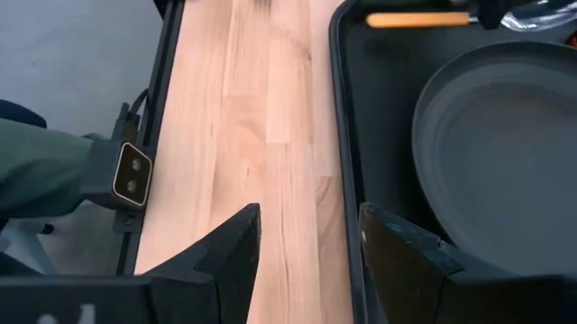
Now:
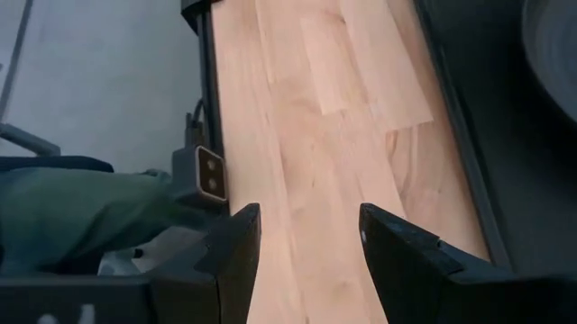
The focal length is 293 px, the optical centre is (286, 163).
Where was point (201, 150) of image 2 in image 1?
[128, 147]
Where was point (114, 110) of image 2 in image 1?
[53, 64]
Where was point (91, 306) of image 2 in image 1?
on the gripper
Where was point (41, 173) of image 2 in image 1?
out of view
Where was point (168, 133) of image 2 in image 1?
[109, 107]
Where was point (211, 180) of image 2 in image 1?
[131, 181]
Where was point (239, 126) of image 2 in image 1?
[179, 130]
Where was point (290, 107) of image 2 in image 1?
[237, 126]
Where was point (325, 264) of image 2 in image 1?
hidden
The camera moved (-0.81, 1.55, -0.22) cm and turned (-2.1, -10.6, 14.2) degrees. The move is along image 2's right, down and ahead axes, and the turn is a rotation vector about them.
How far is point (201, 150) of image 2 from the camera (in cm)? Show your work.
Match in image 1: (128, 147)
Lens distortion: small
Corrected for the turn = (128, 147) rotated by (2.1, 10.6, -14.2) degrees = (191, 168)
Parallax in y = 168 - 150 = 18 px
Pixels from centre = 168 - 163 = 5 px
Depth = (focal length * move down - pixels from centre * move ahead) / parallax = (293 * 1.55 - 5 * (-0.22)) / 18 = (454.15 - (-1.1)) / 18 = 455.25 / 18 = 25.3 cm
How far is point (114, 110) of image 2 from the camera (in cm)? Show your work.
Match in image 1: (53, 64)
Lens distortion: small
Corrected for the turn = (53, 64) rotated by (2.1, 10.6, -14.2) degrees = (113, 112)
Parallax in y = 112 - 110 = 2 px, too small to triangulate
Estimated depth: about 158.9 cm
